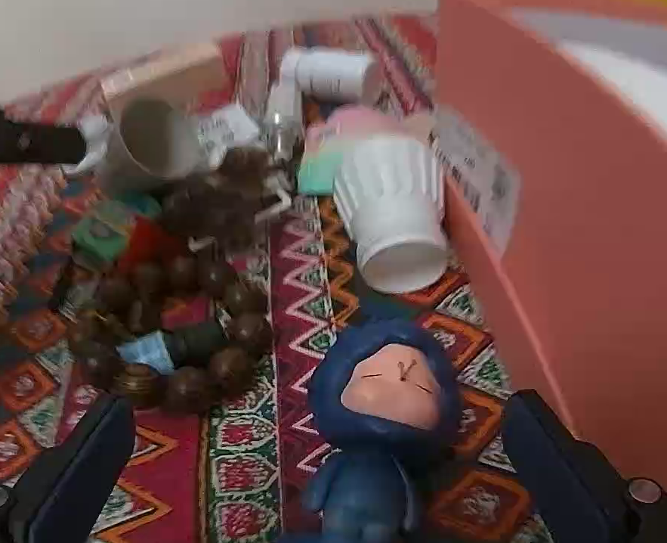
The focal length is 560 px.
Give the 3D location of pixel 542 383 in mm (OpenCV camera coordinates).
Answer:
(80, 42, 173)

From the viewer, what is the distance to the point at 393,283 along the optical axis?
244 millimetres

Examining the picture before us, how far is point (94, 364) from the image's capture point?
202 mm

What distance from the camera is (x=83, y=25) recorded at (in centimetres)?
62.0

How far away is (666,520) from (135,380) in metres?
0.203

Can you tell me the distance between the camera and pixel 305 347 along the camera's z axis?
231 mm

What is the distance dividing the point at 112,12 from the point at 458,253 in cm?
65.8

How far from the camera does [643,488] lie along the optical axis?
0.199 feet

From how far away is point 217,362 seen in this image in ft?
0.701

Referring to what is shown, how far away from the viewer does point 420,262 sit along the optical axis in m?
0.238

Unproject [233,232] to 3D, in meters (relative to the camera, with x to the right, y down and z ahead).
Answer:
(-0.058, -0.023, 0.285)

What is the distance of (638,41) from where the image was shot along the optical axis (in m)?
0.237

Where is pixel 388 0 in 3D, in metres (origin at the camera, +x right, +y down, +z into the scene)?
(0.079, -0.389, 0.629)

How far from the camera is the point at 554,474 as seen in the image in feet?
0.237

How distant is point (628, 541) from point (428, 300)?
0.626 ft
